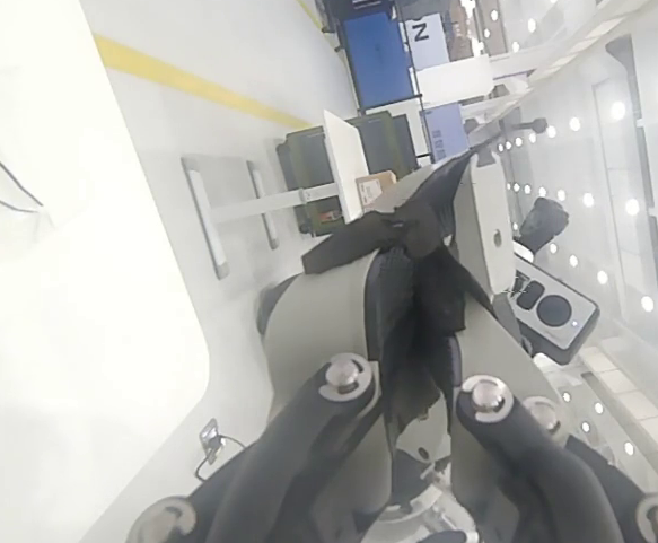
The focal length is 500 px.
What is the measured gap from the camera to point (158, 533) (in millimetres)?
82

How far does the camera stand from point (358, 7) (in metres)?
6.257

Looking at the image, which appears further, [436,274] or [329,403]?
[436,274]

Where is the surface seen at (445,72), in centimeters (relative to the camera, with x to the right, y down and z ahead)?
(166.7, -271.0, 663.1)

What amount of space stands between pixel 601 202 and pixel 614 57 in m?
1.962

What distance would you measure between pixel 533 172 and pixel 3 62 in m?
7.439

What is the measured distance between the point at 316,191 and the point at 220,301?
0.599m

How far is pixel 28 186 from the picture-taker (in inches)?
15.99

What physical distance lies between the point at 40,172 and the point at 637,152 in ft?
23.272

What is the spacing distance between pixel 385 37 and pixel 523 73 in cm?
221.6

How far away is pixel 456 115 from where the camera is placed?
263.48 inches

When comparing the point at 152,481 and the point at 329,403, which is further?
the point at 152,481

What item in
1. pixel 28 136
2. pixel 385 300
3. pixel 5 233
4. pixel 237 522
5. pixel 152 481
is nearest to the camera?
pixel 237 522

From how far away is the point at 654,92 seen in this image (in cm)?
542.8

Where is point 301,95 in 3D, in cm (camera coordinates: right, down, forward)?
(-14.9, -147.4, 432.3)

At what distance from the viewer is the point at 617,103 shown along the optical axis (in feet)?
20.028

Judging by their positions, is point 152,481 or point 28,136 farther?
point 152,481

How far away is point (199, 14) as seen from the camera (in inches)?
105.98

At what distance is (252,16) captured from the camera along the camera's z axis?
11.546 ft

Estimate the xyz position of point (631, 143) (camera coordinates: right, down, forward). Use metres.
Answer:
(4.052, -1.698, 5.963)

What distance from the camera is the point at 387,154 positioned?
3418mm

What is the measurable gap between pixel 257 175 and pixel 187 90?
68.5 centimetres

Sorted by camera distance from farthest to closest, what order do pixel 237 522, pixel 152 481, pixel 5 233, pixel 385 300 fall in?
pixel 152 481
pixel 5 233
pixel 385 300
pixel 237 522
